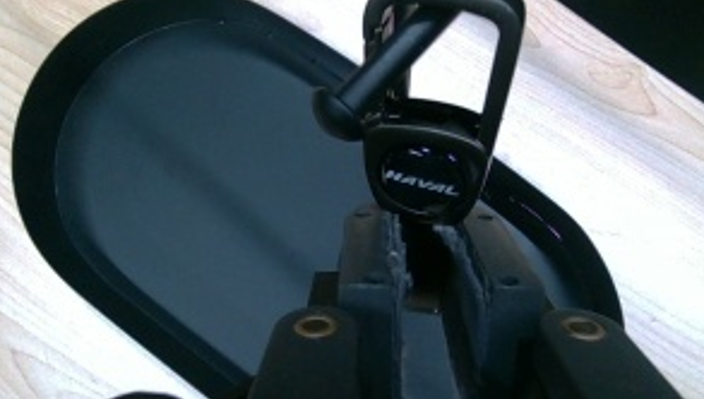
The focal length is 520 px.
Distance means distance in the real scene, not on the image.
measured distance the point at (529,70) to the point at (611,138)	5.3 cm.
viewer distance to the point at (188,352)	24.8 cm.
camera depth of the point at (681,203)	24.5 cm.
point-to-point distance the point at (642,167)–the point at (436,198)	20.3 cm.
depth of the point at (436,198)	9.2 cm.
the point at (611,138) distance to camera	25.4 cm.
